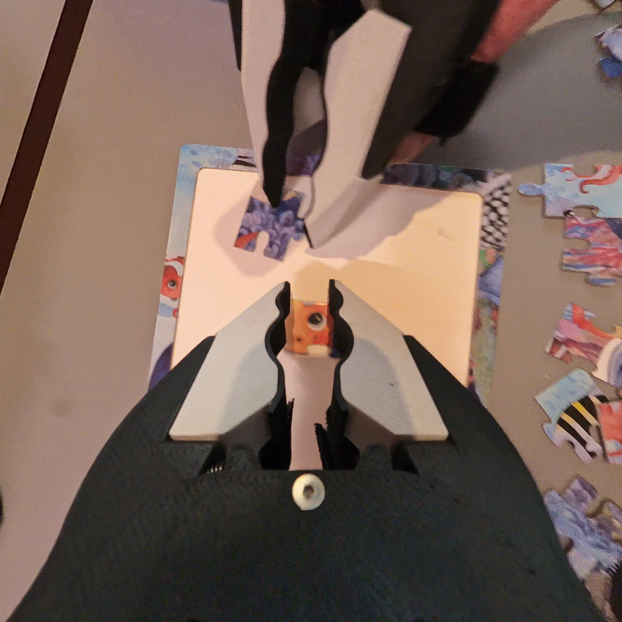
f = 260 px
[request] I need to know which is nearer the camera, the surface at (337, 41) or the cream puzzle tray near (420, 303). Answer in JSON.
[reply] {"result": "surface at (337, 41)"}
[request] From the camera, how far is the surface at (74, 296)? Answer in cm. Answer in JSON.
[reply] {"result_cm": 17.6}
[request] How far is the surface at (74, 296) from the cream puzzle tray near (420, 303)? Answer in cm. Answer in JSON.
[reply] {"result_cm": 23.0}
